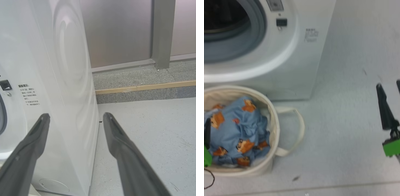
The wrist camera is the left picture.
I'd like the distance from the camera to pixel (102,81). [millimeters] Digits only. 1057
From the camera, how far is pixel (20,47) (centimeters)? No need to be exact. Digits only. 20
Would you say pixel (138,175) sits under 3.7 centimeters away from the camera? No.
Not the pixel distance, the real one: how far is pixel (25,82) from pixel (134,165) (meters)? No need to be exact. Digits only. 0.23
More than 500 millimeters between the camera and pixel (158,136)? Yes.
